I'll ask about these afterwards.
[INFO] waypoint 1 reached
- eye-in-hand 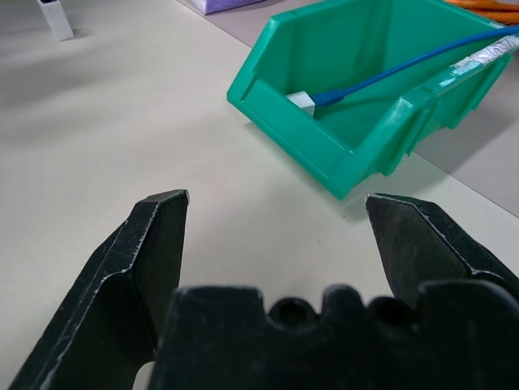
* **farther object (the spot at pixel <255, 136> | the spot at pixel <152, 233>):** the spot at pixel <255, 136>
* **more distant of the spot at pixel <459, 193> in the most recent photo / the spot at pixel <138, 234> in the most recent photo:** the spot at pixel <459, 193> in the most recent photo
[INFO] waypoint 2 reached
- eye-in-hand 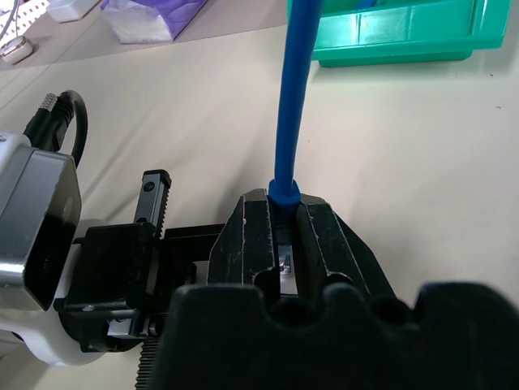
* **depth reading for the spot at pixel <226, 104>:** 9.8 inches
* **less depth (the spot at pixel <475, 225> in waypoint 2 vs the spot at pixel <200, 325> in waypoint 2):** the spot at pixel <200, 325> in waypoint 2
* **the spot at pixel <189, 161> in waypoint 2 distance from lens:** 9.0 inches
